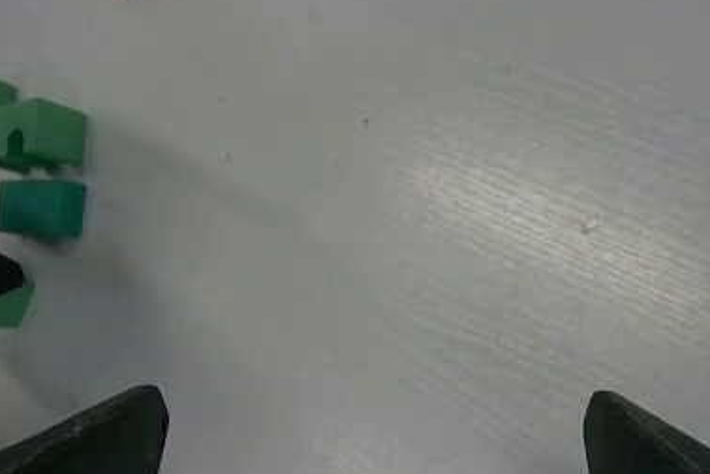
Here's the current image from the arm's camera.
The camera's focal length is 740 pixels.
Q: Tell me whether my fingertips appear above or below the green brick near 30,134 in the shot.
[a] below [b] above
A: a
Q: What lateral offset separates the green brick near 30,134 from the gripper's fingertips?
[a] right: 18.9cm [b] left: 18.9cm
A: b
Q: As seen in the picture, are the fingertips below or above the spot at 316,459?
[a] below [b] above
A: b
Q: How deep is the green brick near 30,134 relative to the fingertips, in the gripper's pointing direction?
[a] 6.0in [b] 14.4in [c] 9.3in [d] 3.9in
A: c
